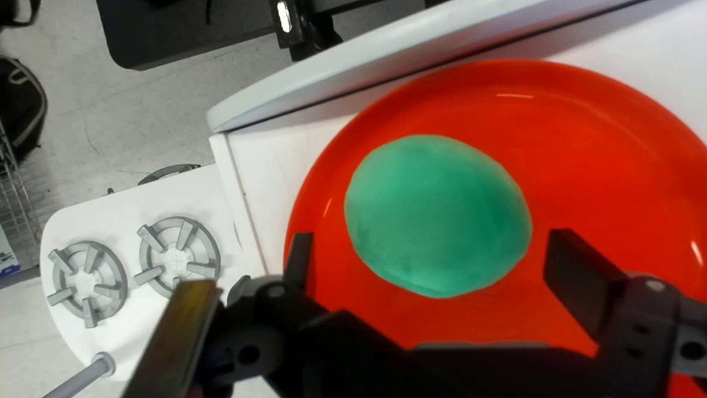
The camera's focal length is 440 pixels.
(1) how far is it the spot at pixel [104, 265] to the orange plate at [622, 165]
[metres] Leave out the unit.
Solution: 0.725
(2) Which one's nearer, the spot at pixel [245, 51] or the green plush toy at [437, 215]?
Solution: green plush toy at [437, 215]
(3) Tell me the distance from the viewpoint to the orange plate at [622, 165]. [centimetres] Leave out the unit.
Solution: 17.7
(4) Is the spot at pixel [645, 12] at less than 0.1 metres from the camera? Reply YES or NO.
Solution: NO
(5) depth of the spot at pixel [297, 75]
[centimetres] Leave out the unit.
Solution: 16.6
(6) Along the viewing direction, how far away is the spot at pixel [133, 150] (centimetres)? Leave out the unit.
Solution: 117.1
